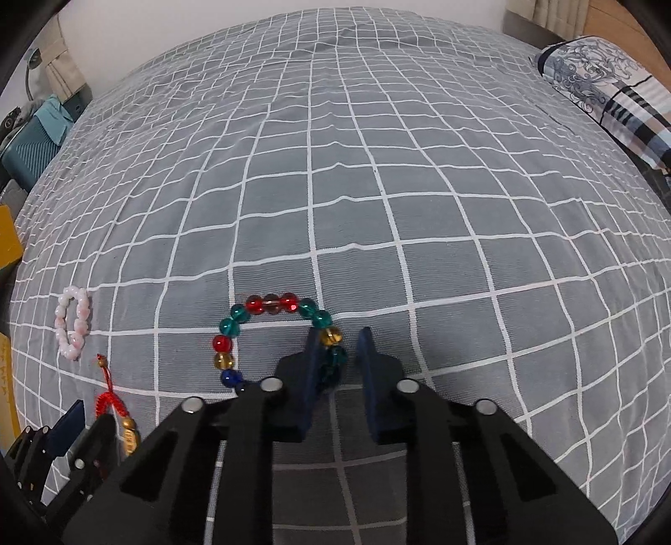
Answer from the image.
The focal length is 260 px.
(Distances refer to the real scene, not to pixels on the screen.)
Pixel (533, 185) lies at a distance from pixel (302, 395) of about 23.2 cm.
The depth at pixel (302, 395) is 7.4 cm.
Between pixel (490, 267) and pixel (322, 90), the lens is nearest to pixel (490, 267).
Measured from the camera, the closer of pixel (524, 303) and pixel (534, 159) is pixel (524, 303).
